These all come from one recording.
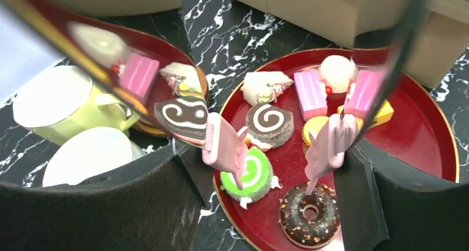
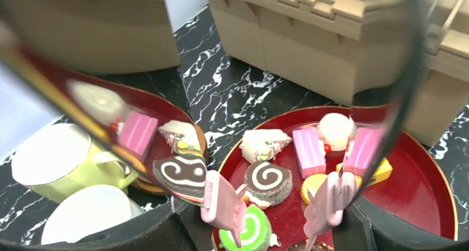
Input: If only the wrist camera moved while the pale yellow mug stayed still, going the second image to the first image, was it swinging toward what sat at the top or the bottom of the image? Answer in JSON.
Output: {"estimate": "the bottom"}
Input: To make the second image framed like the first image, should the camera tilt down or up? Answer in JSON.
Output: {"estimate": "down"}
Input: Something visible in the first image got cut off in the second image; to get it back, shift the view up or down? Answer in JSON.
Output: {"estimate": "down"}
